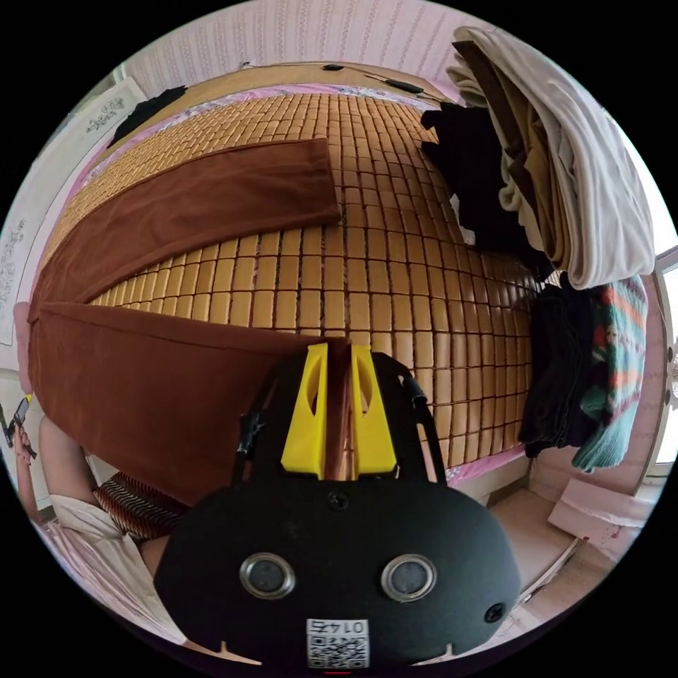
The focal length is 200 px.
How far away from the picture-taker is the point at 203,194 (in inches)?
7.58

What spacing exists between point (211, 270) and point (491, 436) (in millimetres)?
402

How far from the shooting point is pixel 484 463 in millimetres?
199

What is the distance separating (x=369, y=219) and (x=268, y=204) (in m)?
0.13

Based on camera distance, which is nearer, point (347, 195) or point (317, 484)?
point (317, 484)

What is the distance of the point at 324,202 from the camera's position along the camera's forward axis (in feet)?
0.67

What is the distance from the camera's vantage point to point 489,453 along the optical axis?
19.6 cm

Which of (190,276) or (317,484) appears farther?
(190,276)

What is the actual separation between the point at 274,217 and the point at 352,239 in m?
0.10

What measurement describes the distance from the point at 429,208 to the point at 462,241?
0.07 metres

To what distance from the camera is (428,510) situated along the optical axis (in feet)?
0.13

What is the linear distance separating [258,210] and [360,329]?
0.19 m

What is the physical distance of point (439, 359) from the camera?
202 millimetres

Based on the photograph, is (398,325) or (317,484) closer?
(317,484)

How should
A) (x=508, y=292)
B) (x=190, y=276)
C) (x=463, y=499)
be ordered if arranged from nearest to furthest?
(x=463, y=499) < (x=190, y=276) < (x=508, y=292)

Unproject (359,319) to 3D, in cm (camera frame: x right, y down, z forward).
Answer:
(1.8, -2.7, 19.7)

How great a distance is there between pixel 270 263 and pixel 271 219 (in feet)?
0.20

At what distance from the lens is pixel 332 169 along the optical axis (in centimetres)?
21.8

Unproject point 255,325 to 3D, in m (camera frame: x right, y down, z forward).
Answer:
(-0.085, -0.020, 0.186)

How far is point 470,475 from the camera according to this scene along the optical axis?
20.5 cm

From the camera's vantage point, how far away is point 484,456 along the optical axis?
19.5 centimetres

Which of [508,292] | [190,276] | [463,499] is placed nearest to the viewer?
[463,499]

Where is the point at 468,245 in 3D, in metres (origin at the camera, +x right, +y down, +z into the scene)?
(0.179, -0.141, 0.222)
